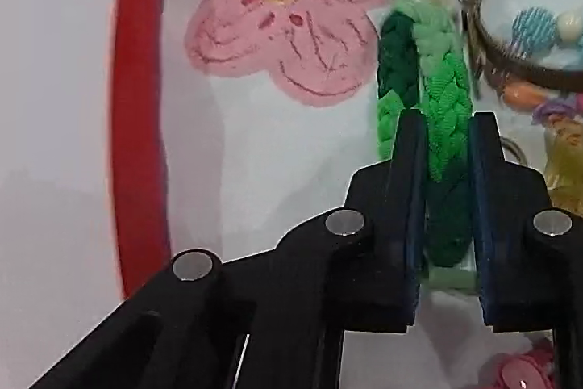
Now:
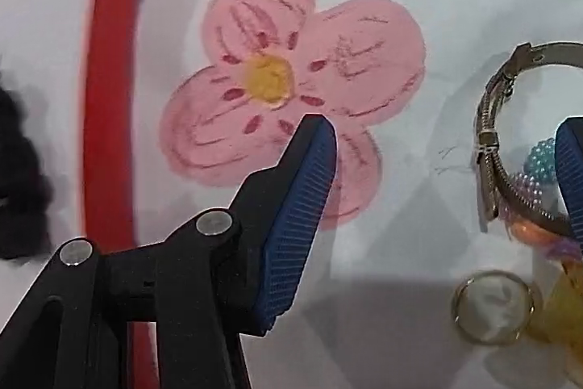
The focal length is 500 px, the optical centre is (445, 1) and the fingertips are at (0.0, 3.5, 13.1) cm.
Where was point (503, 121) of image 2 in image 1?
[488, 0]
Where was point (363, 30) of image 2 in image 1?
out of view
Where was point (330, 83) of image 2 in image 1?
out of view
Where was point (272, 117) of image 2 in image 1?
[283, 12]
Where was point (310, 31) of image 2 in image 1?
out of view
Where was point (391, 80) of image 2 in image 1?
out of view
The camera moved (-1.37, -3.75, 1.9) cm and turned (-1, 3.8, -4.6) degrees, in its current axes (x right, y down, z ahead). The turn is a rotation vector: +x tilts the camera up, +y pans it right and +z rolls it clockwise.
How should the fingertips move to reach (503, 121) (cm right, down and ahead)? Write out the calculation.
Same point in image 1: (488, 0)
Lens distortion: small
Corrected for the turn = (488, 0) rotated by (1, -3.8, 4.6) degrees = (455, -7)
Shift in y = -7 - 121 = -128 px
Pixels from centre = -7 - 1 = -8 px
Depth = (focal length * move down - pixels from centre * move ahead) / shift = (500 * (-3.75) - (-8) * 1.9) / (-128) = (-1875 - (-15.2)) / (-128) = -1859.8 / (-128) = 14.5 cm
Right of the camera ≈ 1.8 cm
Down from the camera ≈ 3.6 cm
From the fingertips = (right, down, depth) - fingertips = (1.8, 3.6, 14.5) - (0.0, 3.5, 13.1) = (1.8, 0.1, 1.4) cm
If I closed now, would that point be between the fingertips? maybe
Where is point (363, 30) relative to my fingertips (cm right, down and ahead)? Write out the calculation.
Same point in image 1: out of view, so can't triangulate
Depth ≈ 14.8 cm
Right of the camera = (x - centre x) * depth / focal length = (363 - 445) * 14.8 / 500 = -2.4 cm
Down from the camera = (y - centre y) * depth / focal length = (30 - 1) * 14.8 / 500 = 0.9 cm
From the fingertips = (right, down, depth) - fingertips = (-2.4, 0.9, 14.8) - (0.0, 3.5, 13.1) = (-2.4, -2.6, 1.7) cm
If I closed now, would that point be between the fingertips? no
